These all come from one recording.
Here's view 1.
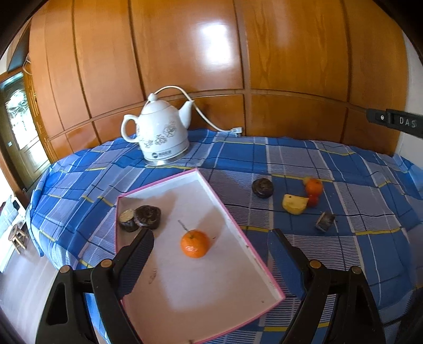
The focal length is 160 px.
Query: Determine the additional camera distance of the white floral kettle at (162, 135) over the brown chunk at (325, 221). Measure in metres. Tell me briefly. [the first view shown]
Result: About 0.185 m.
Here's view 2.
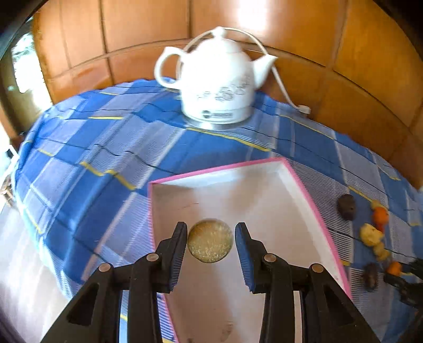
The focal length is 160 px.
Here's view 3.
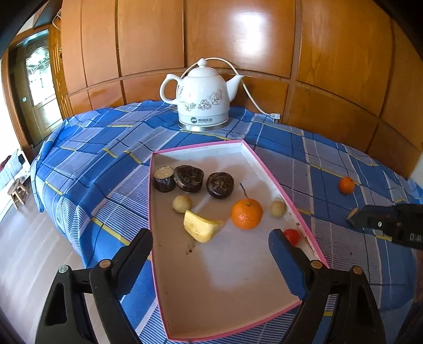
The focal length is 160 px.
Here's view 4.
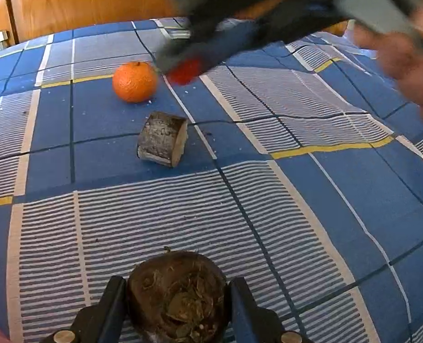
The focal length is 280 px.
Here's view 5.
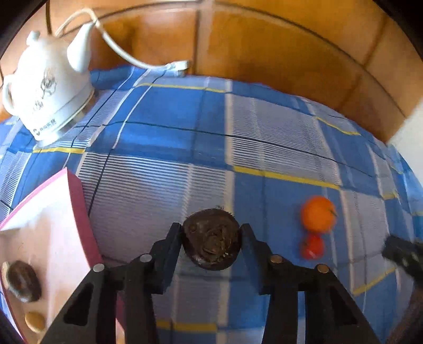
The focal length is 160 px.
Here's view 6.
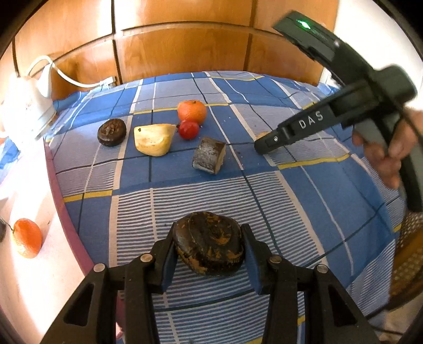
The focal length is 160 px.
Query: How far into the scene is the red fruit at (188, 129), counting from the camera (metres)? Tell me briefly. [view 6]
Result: I'd estimate 0.185 m.
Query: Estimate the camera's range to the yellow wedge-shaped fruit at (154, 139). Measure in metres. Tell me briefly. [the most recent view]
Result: Close to 0.158 m.
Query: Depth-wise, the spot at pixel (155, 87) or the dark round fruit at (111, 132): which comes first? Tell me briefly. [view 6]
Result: That would be the dark round fruit at (111, 132).
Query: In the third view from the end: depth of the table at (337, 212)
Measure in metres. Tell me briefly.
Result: About 0.175 m.
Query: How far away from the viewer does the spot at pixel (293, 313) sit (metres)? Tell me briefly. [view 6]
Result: Estimated at 0.040 m.
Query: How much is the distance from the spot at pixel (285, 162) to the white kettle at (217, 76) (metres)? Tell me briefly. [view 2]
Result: Just about 0.172 m.
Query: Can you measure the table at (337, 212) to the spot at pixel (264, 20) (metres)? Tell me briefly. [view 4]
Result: Looks like 0.133 m.
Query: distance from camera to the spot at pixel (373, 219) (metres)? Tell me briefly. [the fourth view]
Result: The spot at pixel (373, 219) sits about 0.177 m away.
